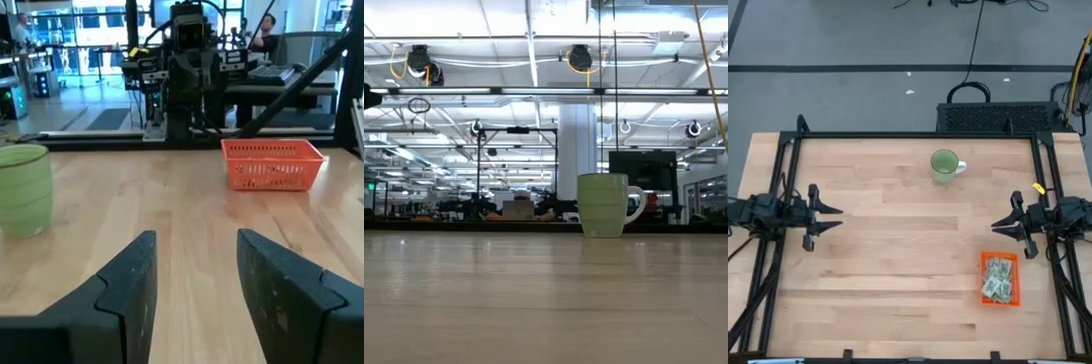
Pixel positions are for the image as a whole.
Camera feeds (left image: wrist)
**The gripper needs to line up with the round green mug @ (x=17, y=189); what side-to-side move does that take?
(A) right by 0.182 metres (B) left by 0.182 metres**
B

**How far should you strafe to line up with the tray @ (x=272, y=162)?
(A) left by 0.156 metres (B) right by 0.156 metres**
B

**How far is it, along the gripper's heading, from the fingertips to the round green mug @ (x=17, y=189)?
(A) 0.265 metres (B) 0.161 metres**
A

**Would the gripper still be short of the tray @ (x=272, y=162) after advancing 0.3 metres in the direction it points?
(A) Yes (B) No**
A

